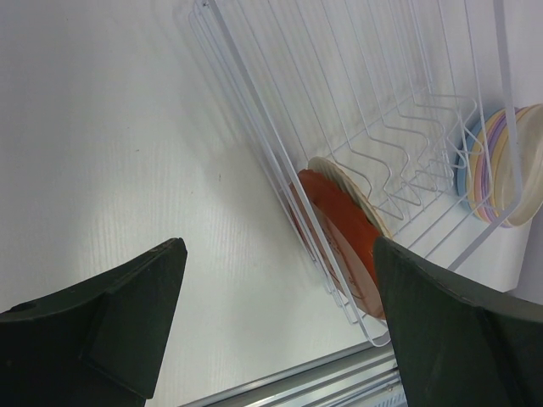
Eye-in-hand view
Estimate how far from the lens the cream plate @ 339,172 is.
Answer:
28.4 centimeters.
How far does the surface at 265,170 lie from the point of view of this shot?
Answer:
38.0 centimeters.
Find the depth of the surface at 261,48.
Answer:
34.6 centimeters.
Judge whether the surface at 226,25 lies more than 20 centimeters away from the camera.
Answer:
Yes.
In this picture, how far from the camera is the surface at 214,157?
Answer:
34.7 centimeters.
Under 90 centimeters from the camera, the surface at 378,134?
Answer:
Yes.
What's the distance to the surface at 180,113 from the camera position?
Answer:
32.0 centimeters.
